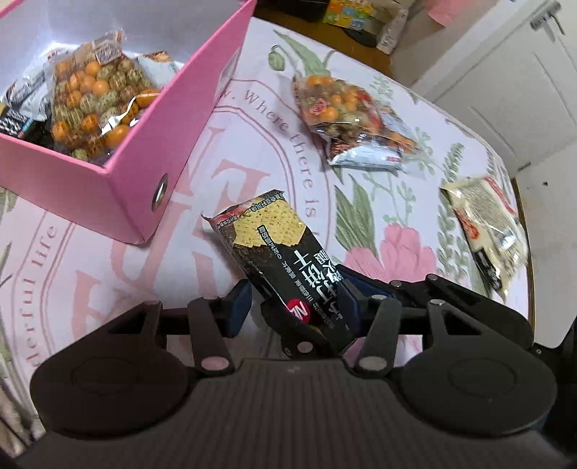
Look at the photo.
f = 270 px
Estimate the black cracker packet at (279, 254)'s real width, not how big it looks in the image. Use meters.
Answer:
0.046
How far does the camera sit from the pink box? Use meters.
Answer:
0.099
